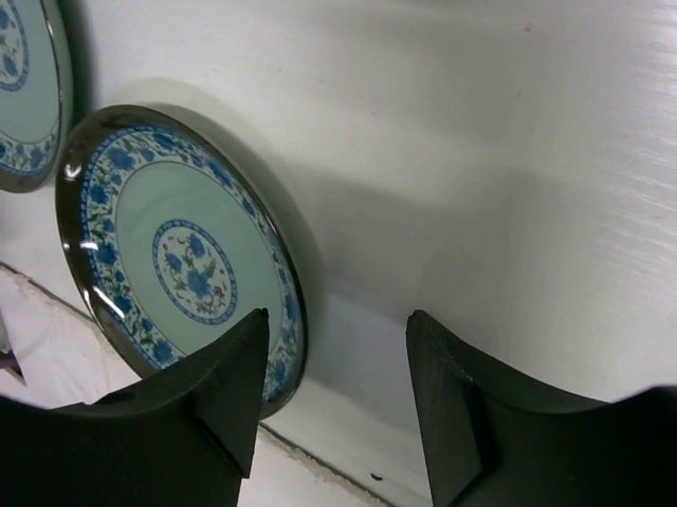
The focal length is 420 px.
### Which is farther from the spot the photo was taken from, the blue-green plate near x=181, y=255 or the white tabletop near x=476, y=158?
blue-green plate

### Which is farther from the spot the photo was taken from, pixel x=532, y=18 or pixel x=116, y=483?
pixel x=532, y=18

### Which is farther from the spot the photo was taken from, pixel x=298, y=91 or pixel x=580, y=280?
pixel x=298, y=91

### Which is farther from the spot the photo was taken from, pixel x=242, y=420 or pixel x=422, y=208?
pixel x=422, y=208

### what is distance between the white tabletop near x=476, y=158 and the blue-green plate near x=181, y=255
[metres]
0.143

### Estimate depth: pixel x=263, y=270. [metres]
0.175

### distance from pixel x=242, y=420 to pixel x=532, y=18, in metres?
0.124

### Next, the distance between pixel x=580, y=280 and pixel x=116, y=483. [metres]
0.118

